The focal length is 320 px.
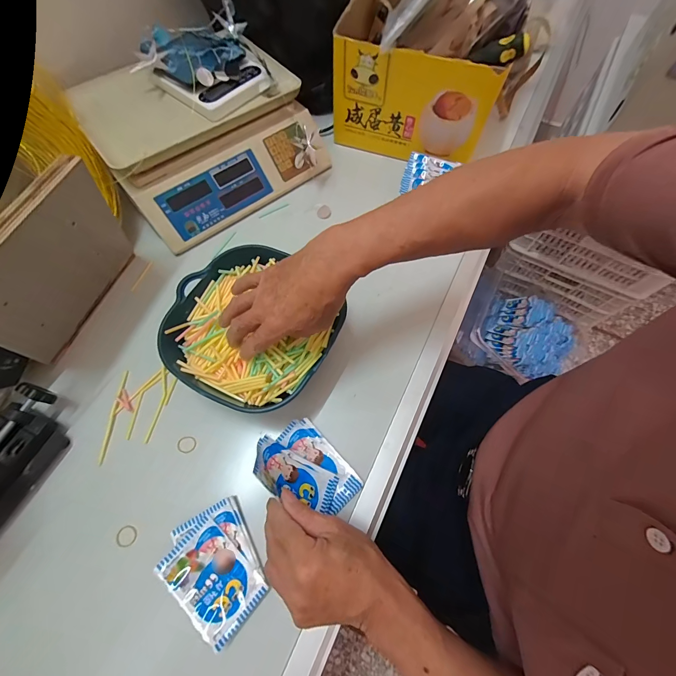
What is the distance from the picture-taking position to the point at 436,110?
1.712 feet

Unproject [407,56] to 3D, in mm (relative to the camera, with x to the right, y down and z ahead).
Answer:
(102, -409, 462)

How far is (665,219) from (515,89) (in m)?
0.733

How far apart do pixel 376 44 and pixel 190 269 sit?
1.455ft

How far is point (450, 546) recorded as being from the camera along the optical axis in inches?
16.52

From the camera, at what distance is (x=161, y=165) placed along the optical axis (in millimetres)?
486

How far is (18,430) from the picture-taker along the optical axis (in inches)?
14.69

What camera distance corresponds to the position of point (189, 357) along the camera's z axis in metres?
0.397

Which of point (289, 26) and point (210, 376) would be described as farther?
point (289, 26)

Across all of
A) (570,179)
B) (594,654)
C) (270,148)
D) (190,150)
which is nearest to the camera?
(594,654)

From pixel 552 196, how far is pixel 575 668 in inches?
12.24

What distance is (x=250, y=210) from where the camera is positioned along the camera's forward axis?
21.69 inches

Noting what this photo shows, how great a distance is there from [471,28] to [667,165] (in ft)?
1.511

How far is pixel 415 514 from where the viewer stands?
17.69 inches

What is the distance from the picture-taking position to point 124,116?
1.844 ft

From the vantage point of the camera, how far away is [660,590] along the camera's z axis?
0.157 m

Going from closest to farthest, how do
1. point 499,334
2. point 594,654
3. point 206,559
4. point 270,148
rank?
point 594,654, point 206,559, point 270,148, point 499,334

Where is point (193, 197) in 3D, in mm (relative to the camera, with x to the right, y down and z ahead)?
(-234, -227, 513)

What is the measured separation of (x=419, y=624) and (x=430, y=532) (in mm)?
180

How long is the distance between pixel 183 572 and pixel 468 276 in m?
0.529

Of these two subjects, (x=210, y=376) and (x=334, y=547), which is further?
(x=210, y=376)

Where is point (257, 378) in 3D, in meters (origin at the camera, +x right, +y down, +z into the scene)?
(-0.093, 0.047, 0.369)

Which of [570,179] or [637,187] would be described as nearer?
[637,187]
